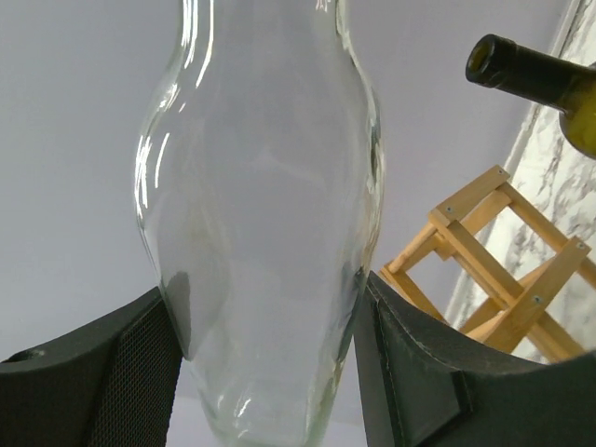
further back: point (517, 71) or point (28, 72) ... Point (28, 72)
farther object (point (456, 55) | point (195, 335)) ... Point (456, 55)
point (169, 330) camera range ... 11 cm
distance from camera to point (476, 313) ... 46 cm
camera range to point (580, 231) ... 50 cm
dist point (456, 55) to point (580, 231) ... 32 cm
